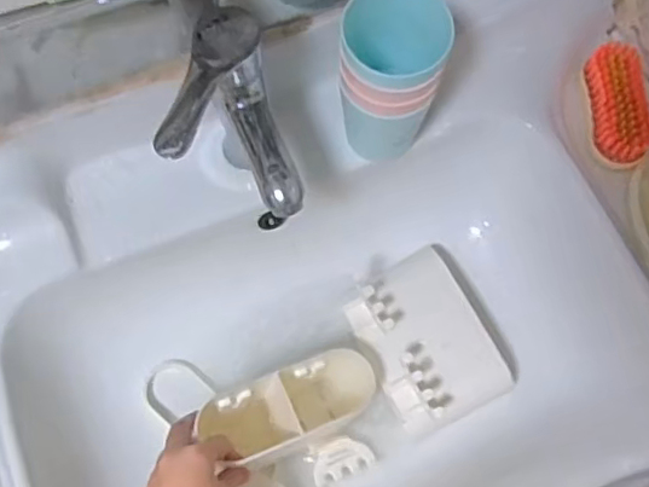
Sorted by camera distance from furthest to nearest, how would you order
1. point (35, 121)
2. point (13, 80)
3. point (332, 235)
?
point (332, 235)
point (13, 80)
point (35, 121)

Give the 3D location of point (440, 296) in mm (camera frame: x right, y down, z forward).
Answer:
(108, 50, 651)

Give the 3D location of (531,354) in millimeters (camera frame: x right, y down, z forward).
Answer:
(196, 106, 660)

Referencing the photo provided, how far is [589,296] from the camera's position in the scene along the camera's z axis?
2.038 feet

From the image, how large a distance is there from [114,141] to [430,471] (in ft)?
1.32

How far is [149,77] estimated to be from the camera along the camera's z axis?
0.58 meters

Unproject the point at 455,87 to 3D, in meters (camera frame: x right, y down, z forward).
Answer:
(0.120, -0.143, 0.642)

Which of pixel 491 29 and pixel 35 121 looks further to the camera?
pixel 491 29

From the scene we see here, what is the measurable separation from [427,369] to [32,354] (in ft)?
1.07

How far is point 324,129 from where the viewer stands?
63.7 centimetres

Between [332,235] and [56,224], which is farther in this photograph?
[332,235]

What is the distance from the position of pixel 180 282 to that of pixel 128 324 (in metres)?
0.06

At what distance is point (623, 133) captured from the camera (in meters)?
0.63

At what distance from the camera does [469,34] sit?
0.64 meters

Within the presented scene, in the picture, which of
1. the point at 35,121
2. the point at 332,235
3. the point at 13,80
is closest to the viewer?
the point at 35,121

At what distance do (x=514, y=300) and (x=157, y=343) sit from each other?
0.34m

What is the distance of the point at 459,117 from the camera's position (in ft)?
2.12

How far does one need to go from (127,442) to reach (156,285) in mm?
137

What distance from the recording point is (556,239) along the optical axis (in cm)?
64.3

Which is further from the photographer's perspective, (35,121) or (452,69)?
(452,69)

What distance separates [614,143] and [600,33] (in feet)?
0.46

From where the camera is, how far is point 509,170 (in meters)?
0.67

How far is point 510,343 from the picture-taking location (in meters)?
0.67
